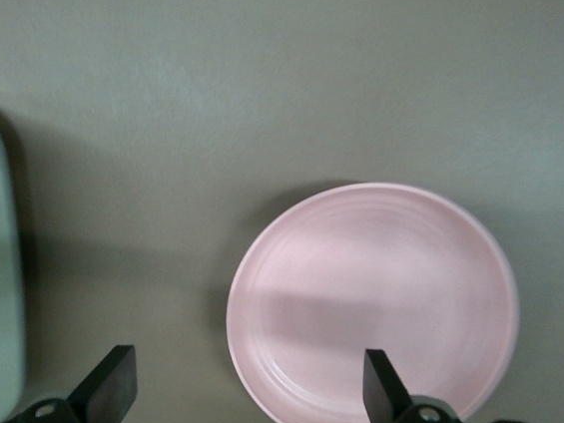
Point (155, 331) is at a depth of 0.294 m.
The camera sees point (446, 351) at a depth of 0.294 m.
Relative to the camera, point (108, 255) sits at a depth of 0.285 m.
